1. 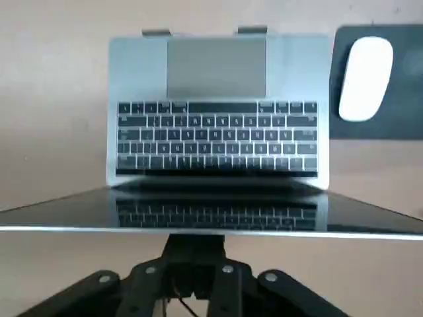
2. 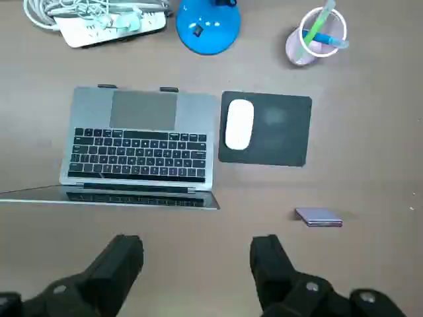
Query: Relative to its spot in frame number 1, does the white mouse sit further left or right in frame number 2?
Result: Left
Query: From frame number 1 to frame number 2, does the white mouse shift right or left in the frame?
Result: Left
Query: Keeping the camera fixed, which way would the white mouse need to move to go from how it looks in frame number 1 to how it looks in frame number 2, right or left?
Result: Left
